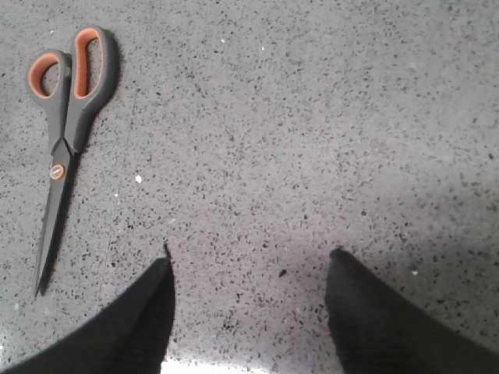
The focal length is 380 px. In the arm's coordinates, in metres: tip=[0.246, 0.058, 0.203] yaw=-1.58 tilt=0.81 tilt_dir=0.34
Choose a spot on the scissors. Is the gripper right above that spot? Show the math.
Scissors: at (69, 132)
Going straight down, the gripper lands at: (314, 302)
Error right in the picture ≈ -0.159 m
Error up in the picture ≈ 0.123 m
Picture right, in the arm's axes = (cos(yaw), sin(yaw)) = (cos(-1.58), sin(-1.58)) = (-0.009, -1.000)
Picture up, in the arm's axes = (-sin(yaw), cos(yaw)) = (1.000, -0.009)
Move = error right × picture right + error up × picture up = -0.159 × (-0.009, -1.000) + 0.123 × (1.000, -0.009) = (0.124, 0.158) m
Goal = tip + move = (0.246, 0.058) + (0.124, 0.158) = (0.370, 0.216) m
Length of the move = √(0.124² + 0.158²) = 0.201 m
Lined up (within 0.02 m)? 0.201 ≥ 0.02, so no
